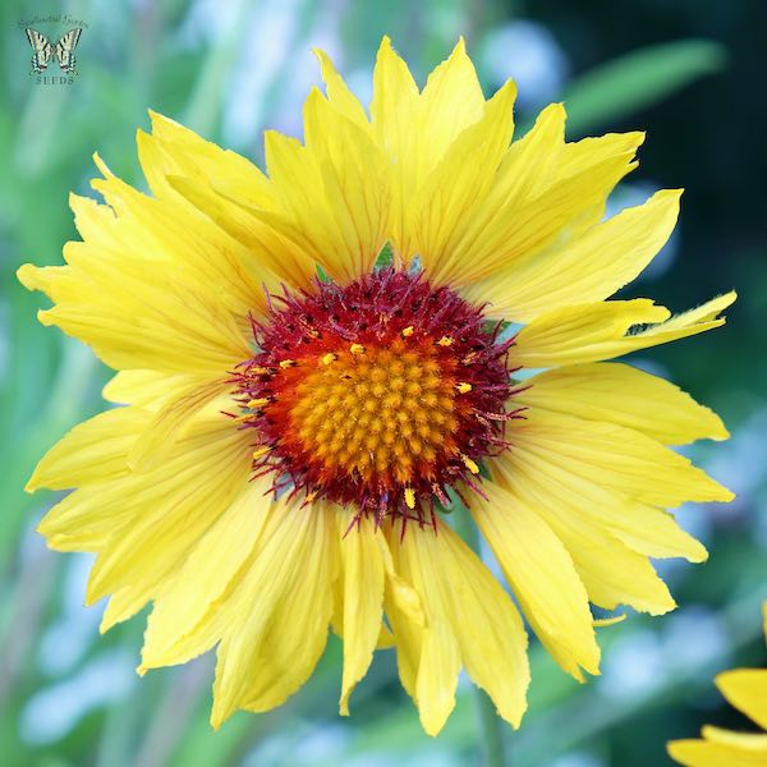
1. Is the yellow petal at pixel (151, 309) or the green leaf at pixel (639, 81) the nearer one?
the yellow petal
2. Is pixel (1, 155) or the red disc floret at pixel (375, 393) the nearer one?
the red disc floret at pixel (375, 393)
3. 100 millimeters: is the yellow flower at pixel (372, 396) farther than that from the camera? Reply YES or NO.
YES
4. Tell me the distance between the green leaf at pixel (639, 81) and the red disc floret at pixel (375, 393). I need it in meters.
0.108 meters
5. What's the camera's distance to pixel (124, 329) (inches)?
6.9 inches
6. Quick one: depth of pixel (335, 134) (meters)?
0.169 meters
